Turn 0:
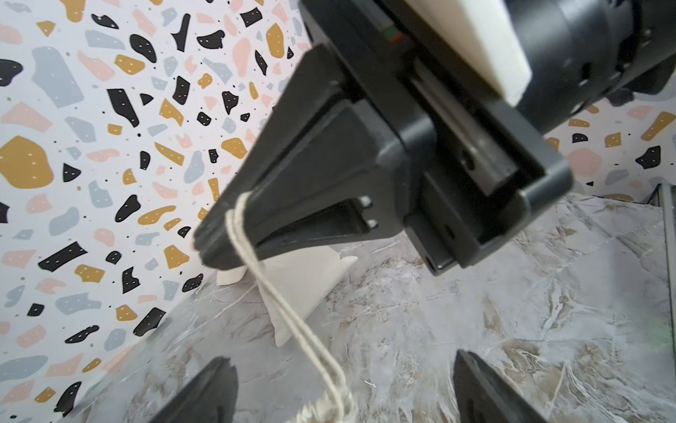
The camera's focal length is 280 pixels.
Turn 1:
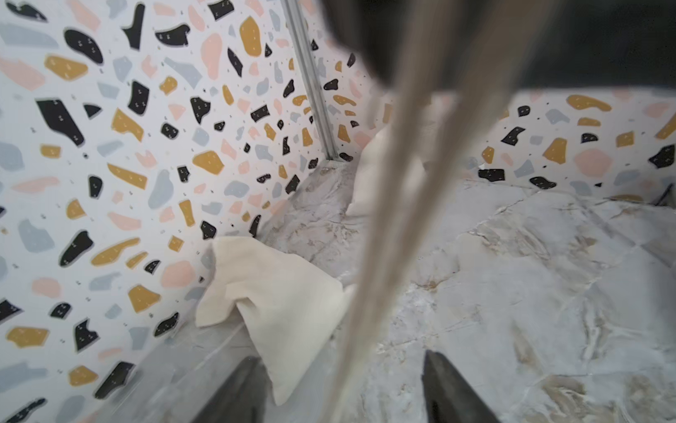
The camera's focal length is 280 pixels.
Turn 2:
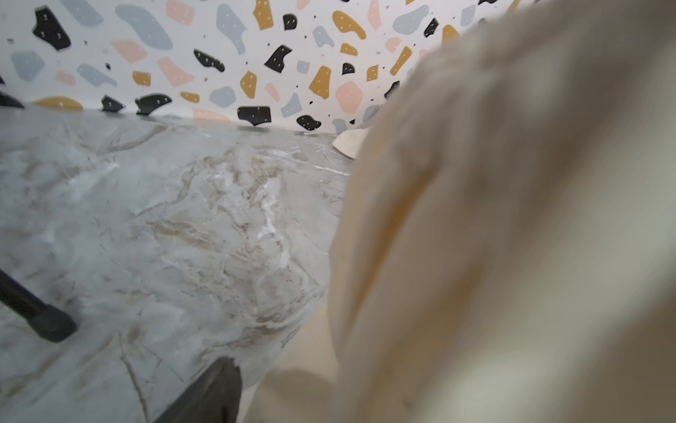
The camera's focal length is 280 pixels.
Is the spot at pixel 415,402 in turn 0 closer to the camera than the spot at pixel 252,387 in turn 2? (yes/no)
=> No
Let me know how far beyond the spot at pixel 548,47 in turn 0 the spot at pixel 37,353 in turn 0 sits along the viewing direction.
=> 0.356m
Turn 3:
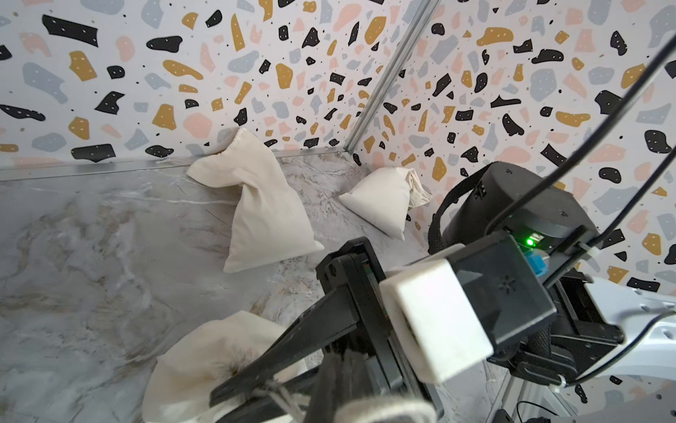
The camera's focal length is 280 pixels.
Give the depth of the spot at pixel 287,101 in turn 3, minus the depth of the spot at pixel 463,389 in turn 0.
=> 0.576m
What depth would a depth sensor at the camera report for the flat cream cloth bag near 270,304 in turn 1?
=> 0.388m
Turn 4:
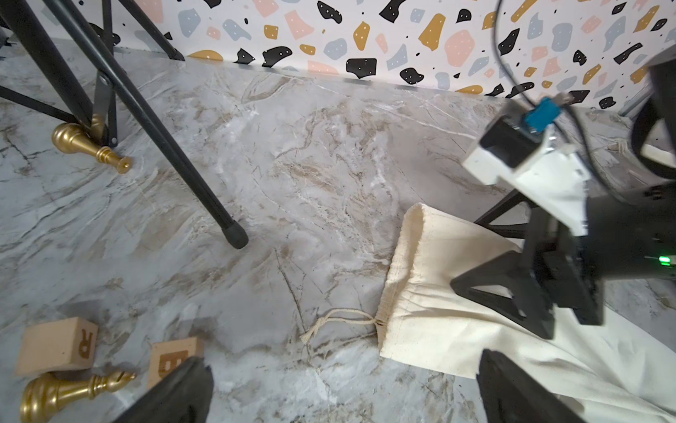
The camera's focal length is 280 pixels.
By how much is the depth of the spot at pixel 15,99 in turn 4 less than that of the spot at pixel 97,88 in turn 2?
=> 0.114m
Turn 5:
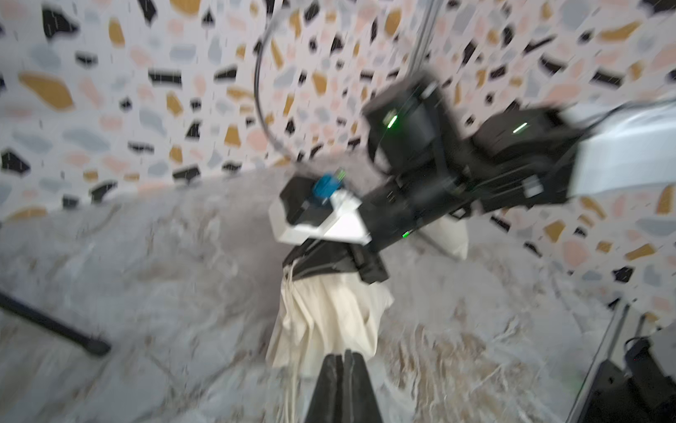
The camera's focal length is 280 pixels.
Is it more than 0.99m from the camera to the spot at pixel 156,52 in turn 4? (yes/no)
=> No
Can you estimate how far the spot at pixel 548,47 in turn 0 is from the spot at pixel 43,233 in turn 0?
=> 0.599m
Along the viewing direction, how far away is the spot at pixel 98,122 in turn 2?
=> 0.367m
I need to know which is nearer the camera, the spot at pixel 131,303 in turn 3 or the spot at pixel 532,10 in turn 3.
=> The spot at pixel 131,303 in turn 3
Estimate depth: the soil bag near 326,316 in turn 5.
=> 0.315m
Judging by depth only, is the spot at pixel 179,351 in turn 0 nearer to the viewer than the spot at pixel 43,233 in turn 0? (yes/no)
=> No
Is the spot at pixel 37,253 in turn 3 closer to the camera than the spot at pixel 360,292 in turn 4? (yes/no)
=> No
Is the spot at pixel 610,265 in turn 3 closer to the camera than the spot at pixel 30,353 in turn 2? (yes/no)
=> No
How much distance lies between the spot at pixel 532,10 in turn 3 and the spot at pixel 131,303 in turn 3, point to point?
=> 0.882m
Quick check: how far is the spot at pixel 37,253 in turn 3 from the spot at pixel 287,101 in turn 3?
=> 0.494m
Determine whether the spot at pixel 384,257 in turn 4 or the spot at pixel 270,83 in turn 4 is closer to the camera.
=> The spot at pixel 384,257 in turn 4
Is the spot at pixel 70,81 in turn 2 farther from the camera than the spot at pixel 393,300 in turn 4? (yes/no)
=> Yes
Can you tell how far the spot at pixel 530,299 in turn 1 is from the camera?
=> 0.409m
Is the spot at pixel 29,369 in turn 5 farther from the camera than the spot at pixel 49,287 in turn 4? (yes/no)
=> Yes
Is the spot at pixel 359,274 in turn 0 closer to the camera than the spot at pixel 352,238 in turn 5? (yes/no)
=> No
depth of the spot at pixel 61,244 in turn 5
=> 0.450m
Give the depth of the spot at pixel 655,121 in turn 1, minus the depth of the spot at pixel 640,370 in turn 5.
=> 0.091m
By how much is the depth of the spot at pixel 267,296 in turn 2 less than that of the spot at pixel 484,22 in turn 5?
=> 0.405m
